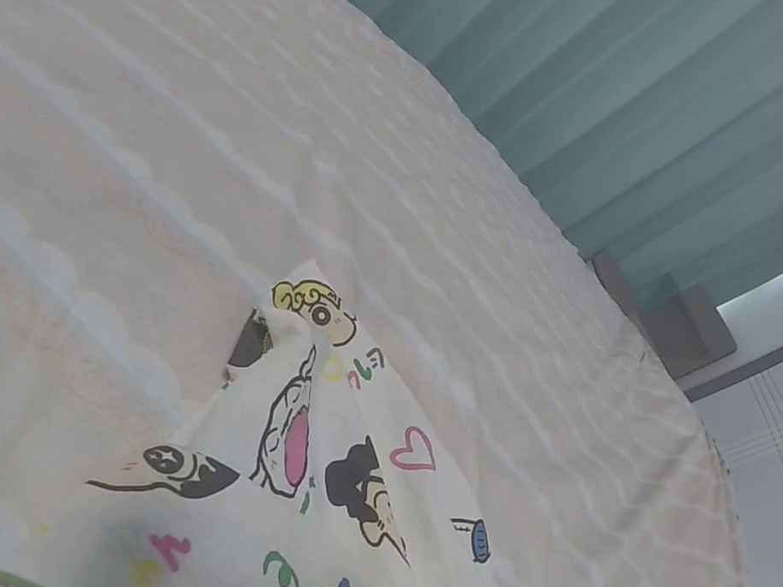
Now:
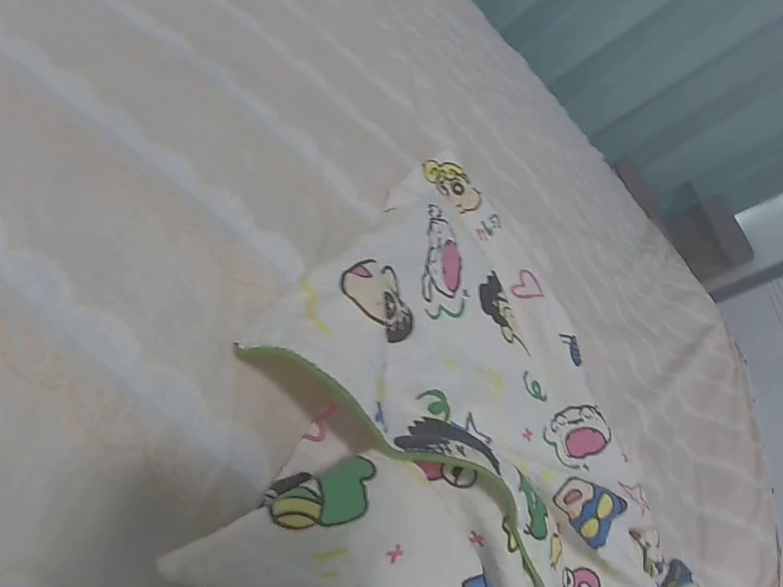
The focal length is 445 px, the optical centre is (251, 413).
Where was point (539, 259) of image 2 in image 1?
[455, 397]
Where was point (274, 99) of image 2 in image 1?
[40, 208]
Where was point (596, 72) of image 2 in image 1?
[572, 160]
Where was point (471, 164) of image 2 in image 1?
[373, 274]
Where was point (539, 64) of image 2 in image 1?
[513, 153]
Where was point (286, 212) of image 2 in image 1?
out of view
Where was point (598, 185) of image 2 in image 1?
[565, 282]
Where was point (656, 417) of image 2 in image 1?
[615, 568]
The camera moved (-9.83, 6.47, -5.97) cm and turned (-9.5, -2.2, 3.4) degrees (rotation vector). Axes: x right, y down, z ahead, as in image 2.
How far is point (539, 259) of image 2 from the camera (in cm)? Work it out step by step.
Match in image 1: (455, 397)
Lens distortion: too large to triangulate
Depth ≈ 32.6 cm
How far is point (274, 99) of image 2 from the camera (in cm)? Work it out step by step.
Match in image 1: (40, 208)
Lens distortion: too large to triangulate
Depth ≈ 21.0 cm
